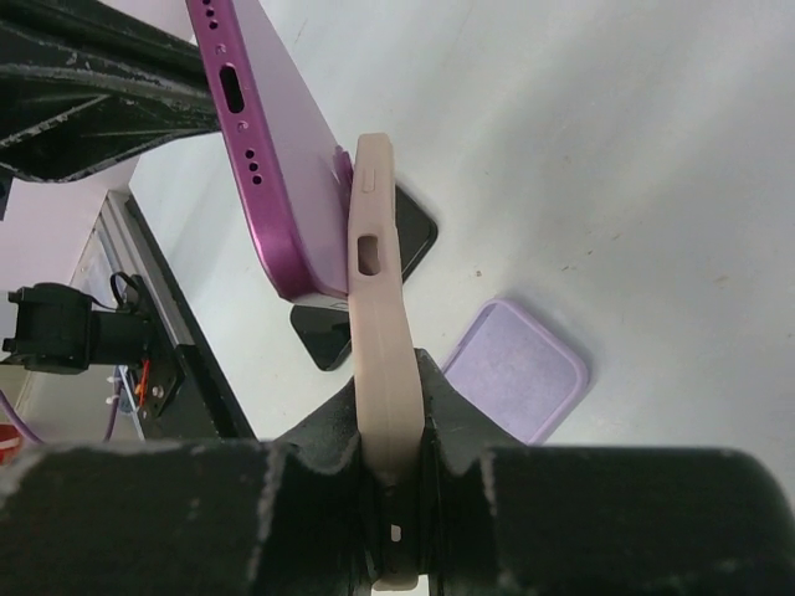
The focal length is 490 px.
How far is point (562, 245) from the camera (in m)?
0.280
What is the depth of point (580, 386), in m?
0.258
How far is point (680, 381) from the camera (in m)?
0.233
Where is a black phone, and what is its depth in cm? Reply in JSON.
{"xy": [321, 328], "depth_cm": 39.0}
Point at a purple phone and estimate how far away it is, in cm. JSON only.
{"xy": [293, 173], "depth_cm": 8.9}
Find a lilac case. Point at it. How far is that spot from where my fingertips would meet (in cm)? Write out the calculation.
Where the fingertips would meet: pixel (399, 356), depth ≈ 14.9 cm
Lilac case: pixel (509, 365), depth ≈ 28.9 cm
Forward = object depth − fingertip depth = 28.9 − 14.9 = 14.0 cm
Right of the fingertips ≈ 6.5 cm
Down from the fingertips ≈ 2.2 cm
Distance = √(forward² + right² + down²) = √(14.0² + 6.5² + 2.2²) = 15.6 cm
